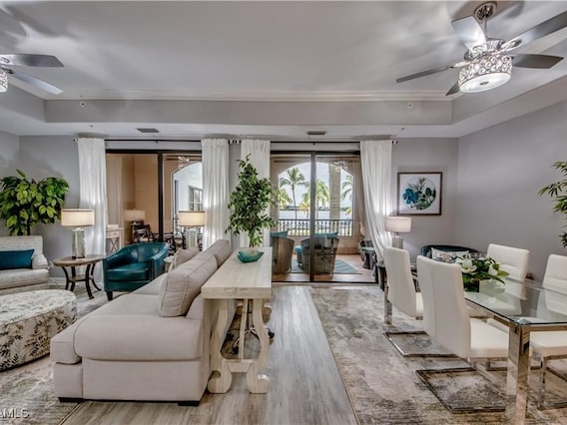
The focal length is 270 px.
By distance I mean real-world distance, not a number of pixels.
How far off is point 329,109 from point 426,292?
9.05 feet

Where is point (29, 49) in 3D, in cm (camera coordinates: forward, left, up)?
(263, 255, 163)

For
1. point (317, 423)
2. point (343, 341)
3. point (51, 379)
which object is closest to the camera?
point (317, 423)

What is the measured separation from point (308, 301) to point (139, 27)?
3.75 meters

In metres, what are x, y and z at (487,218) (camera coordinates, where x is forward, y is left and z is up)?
(4.16, -3.11, -0.10)

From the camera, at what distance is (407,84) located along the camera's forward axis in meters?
3.48

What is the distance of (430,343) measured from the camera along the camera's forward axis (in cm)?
282

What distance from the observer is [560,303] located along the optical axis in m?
2.02

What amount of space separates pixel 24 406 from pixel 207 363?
130 centimetres

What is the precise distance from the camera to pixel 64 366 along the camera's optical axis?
6.16 ft

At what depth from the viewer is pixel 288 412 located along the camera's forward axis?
1862 mm

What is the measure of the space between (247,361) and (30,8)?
3237mm

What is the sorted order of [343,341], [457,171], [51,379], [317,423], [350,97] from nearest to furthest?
[317,423]
[51,379]
[343,341]
[350,97]
[457,171]

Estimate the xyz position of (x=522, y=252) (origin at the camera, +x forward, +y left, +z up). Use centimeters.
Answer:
(266, -232, -39)

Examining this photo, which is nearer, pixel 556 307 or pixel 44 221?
pixel 556 307

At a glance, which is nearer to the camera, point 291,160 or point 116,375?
point 116,375

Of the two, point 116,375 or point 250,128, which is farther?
point 250,128

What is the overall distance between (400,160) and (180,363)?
4507 mm

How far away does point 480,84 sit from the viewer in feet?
7.39

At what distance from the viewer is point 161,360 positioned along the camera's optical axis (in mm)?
1849

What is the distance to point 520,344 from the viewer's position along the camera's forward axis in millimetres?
1646

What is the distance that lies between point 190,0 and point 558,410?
399 centimetres

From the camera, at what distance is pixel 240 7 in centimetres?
207
